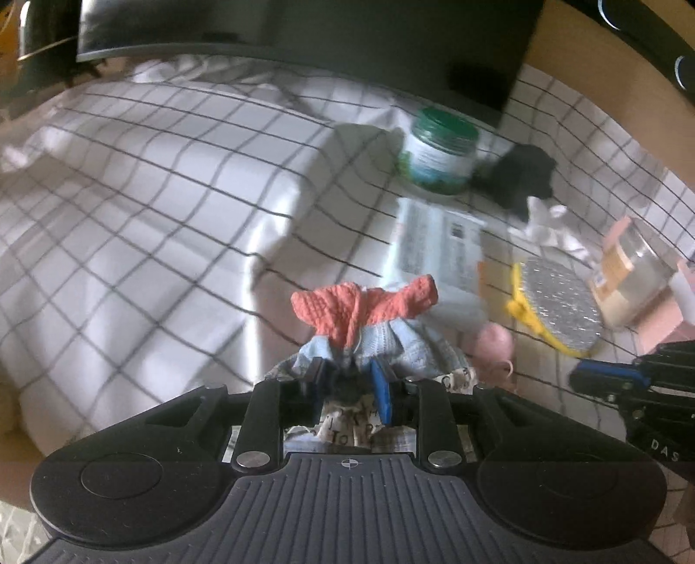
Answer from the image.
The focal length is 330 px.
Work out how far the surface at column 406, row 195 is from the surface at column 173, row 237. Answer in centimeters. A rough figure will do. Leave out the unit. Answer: 22
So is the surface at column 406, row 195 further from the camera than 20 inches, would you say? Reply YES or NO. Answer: NO
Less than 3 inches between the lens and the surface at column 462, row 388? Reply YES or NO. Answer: NO
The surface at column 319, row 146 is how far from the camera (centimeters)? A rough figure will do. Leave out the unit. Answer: 27
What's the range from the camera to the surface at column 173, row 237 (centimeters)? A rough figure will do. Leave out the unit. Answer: 22
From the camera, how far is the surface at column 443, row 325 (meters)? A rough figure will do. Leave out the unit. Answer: 0.22
